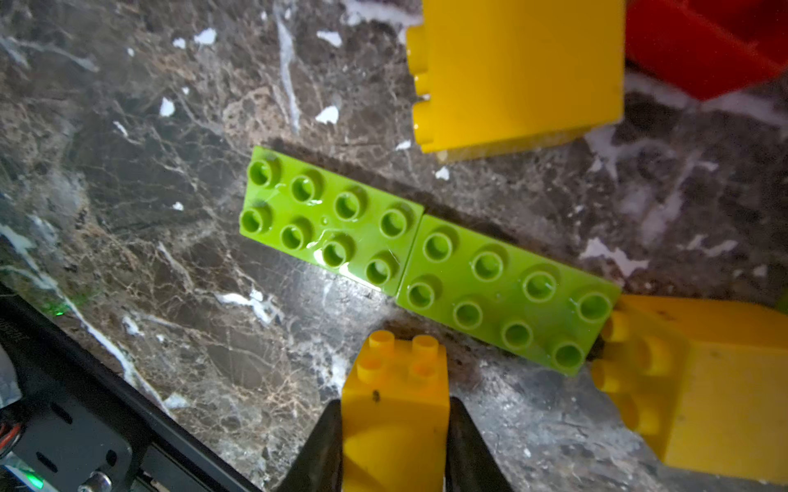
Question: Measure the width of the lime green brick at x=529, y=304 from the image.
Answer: 31 mm.

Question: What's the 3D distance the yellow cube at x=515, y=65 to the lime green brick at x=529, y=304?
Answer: 62 mm.

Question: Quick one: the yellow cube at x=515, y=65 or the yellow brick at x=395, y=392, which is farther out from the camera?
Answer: The yellow brick.

